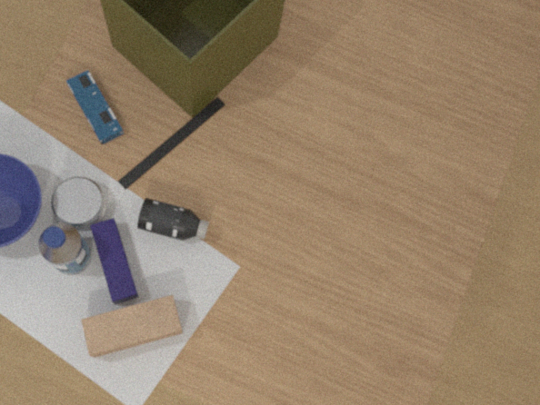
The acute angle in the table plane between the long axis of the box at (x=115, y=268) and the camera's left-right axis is 71 deg.
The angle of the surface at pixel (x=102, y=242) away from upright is 90 deg.
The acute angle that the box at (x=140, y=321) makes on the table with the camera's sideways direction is 16 deg.
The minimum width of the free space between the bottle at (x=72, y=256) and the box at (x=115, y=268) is 0.013 meters.
